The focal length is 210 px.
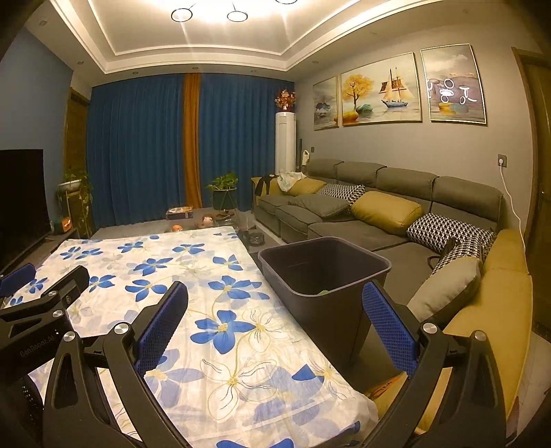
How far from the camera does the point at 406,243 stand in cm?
133.2

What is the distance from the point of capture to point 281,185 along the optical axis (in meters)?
2.871

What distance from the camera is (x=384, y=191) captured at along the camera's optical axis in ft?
6.106

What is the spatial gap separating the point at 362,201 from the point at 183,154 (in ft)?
8.771

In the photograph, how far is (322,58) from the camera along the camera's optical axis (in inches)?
88.59

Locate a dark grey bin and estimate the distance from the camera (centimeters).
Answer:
[325, 275], 56.8 centimeters

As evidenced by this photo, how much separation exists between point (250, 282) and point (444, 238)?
124.9 centimetres

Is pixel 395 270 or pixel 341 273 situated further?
pixel 395 270

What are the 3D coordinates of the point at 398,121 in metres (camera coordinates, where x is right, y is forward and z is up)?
(1.274, 1.718, 1.063)

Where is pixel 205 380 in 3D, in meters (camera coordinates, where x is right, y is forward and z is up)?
(-0.088, 0.210, -0.198)

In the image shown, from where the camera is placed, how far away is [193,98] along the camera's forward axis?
9.130 feet

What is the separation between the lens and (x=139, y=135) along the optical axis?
260.0 cm

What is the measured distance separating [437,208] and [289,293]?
1656mm

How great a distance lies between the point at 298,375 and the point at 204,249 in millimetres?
463

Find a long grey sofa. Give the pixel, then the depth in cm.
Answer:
(359, 234), 147.5 cm

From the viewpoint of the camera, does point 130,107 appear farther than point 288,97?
No

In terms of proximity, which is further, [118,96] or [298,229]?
[118,96]

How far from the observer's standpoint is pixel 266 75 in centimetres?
302.7

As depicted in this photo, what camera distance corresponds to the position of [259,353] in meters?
0.264
